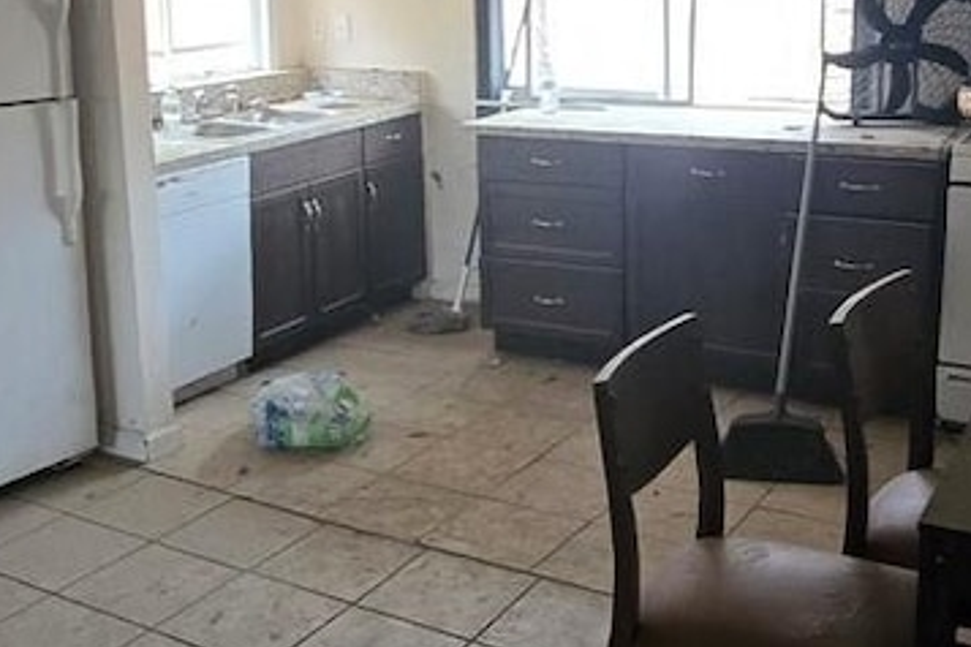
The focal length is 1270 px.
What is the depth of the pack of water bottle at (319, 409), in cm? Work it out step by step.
Edge pixels: (253, 414), (369, 415)
Real span ≈ 35.3 cm
Span in pixels = √((369 - 253)² + (415 - 414)²) = 116 px
Depth = focal length × real span / span in pixels = 1270 × 35.3 / 116 = 386.5 cm
